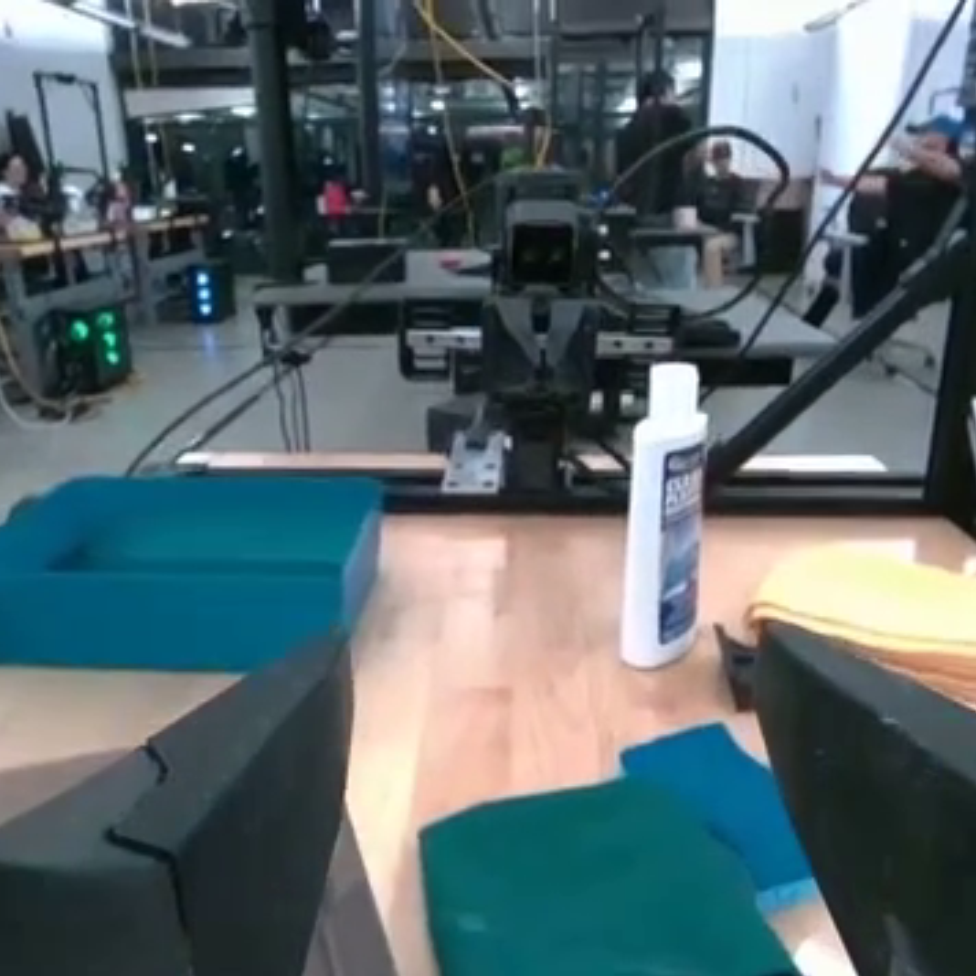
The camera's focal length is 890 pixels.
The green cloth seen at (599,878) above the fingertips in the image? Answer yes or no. no
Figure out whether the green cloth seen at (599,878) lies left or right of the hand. right
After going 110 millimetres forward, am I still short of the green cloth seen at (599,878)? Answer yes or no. yes
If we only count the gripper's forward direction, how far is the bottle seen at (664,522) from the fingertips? around 380 millimetres
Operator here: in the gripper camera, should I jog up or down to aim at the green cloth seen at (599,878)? down
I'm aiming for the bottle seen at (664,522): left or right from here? right
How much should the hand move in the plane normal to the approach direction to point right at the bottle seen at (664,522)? right by 102 millimetres, down by 129 millimetres
